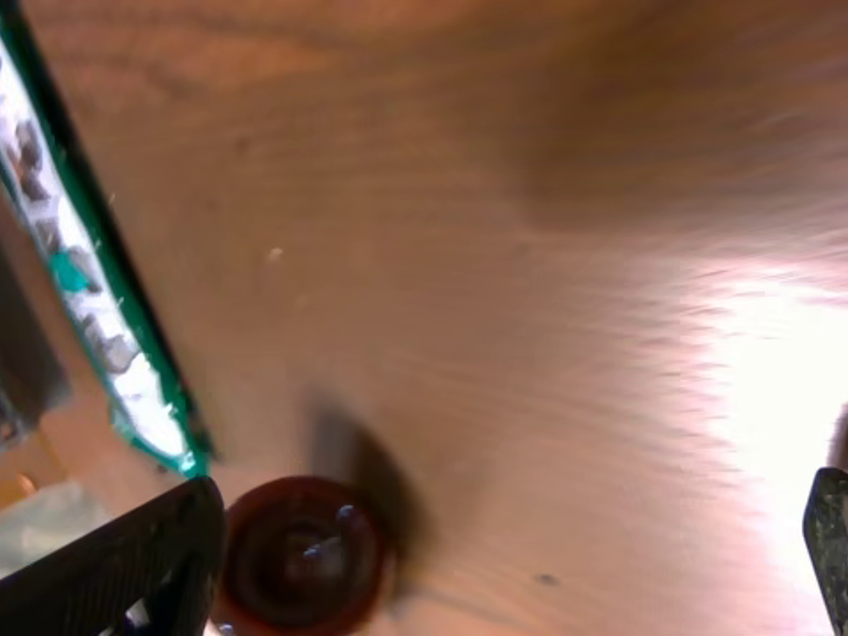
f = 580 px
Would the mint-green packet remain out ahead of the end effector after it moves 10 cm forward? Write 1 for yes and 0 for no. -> 1
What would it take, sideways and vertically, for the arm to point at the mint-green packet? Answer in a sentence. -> Move the gripper 22.3 cm to the left and 5.8 cm up.
